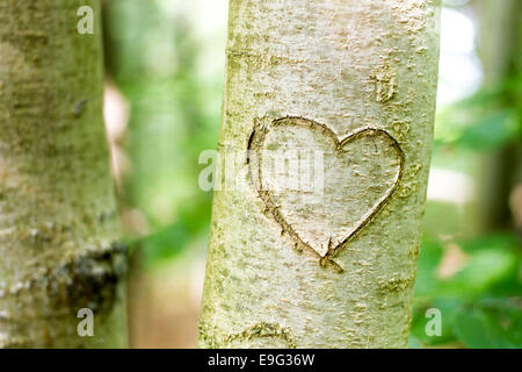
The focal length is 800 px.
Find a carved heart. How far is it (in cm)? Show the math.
Pixel: (326, 185)
Edge pixels: (249, 165), (393, 192)
Size in pixels = √((393 - 249)² + (192 - 165)²) = 147 px
True size ≈ 13.0 cm
Depth = focal length × true size / size in pixels = 800 × 13.0 / 147 = 70.7 cm
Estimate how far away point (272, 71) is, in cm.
71.2
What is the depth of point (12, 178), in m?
0.948
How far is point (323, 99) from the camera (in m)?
0.699
